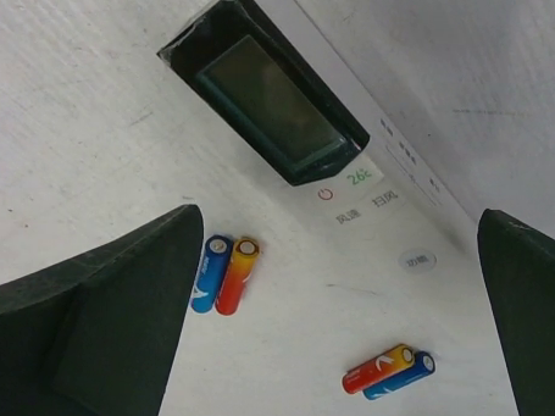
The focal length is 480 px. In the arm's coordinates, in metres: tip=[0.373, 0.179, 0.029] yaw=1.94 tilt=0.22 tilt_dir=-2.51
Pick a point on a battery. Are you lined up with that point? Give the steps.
Battery: at (425, 367)
Going straight down, the gripper lands at: (338, 219)
Gap right in the picture ≈ 0.039 m
Gap up in the picture ≈ -0.110 m
Picture right, in the arm's axes = (cos(yaw), sin(yaw)) = (cos(1.94), sin(1.94)) = (-0.361, 0.933)
Picture up, in the arm's axes = (-sin(yaw), cos(yaw)) = (-0.933, -0.361)
Move = gap right × picture right + gap up × picture up = 0.039 × (-0.361, 0.933) + (-0.110) × (-0.933, -0.361) = (0.089, 0.076) m
New position = tip + move = (0.373, 0.179) + (0.089, 0.076) = (0.462, 0.255) m
Length of the move = √(0.089² + 0.076²) = 0.117 m
Lined up (within 0.02 m)? 0.117 ≥ 0.02, so no
